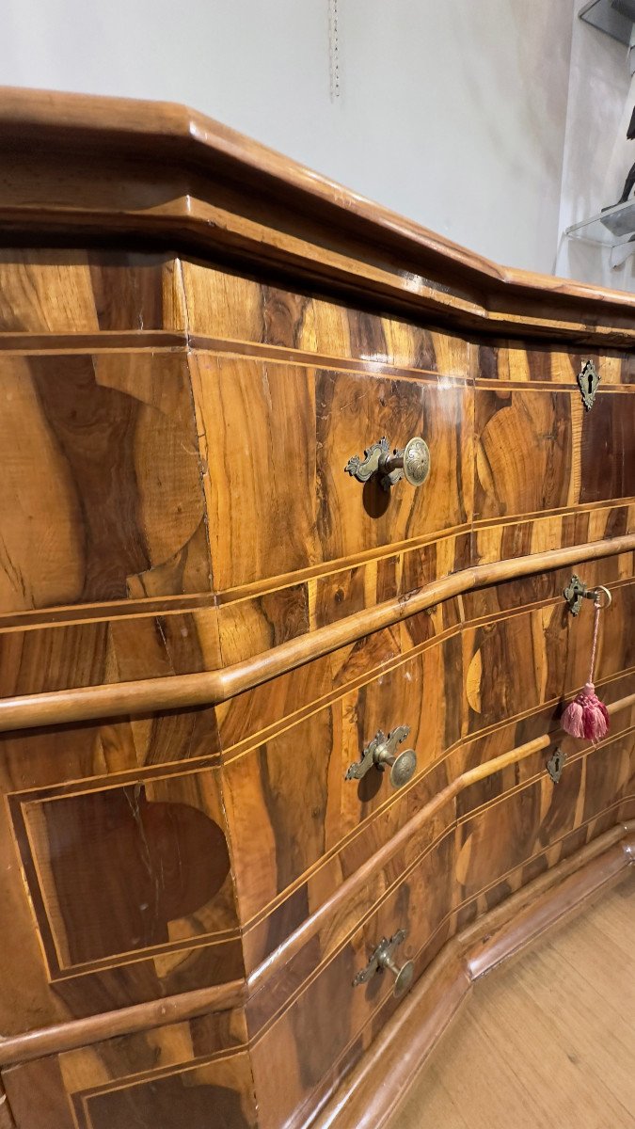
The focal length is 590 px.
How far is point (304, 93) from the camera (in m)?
0.663
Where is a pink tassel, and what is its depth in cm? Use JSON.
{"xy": [588, 701], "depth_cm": 57.1}
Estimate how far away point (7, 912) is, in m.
0.329
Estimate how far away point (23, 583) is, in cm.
29.2
